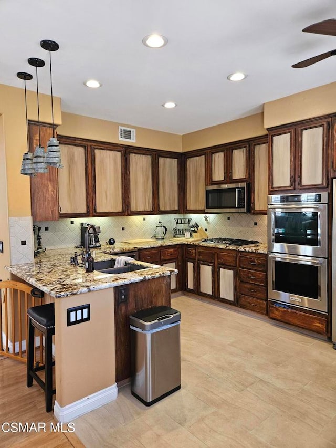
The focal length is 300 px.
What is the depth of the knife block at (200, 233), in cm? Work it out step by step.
Edges: (192, 235), (208, 235)
Actual size ≈ 28.7 cm
Size in pixels = 208 - 192 = 16 px
Depth = focal length * actual size / size in pixels = 300 * 28.7 / 16 = 538.1 cm
